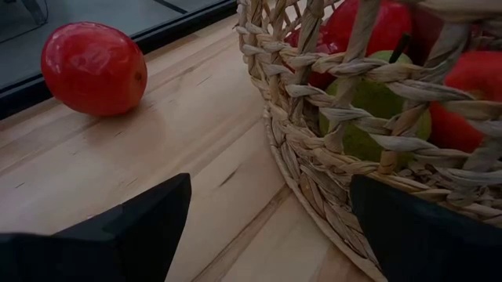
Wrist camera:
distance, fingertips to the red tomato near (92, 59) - 195 mm.
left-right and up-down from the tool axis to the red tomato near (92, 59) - Left: 143 mm, up: 49 mm.
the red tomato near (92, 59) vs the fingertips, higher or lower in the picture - Higher.
